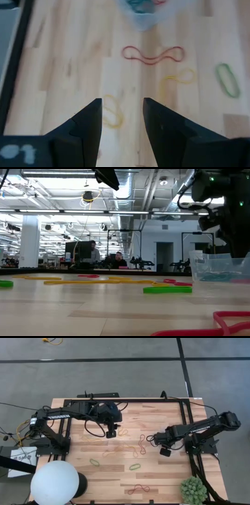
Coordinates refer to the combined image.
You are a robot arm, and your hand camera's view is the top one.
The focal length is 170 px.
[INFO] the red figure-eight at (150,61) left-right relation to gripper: right
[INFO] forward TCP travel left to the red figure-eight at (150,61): 0.279 m
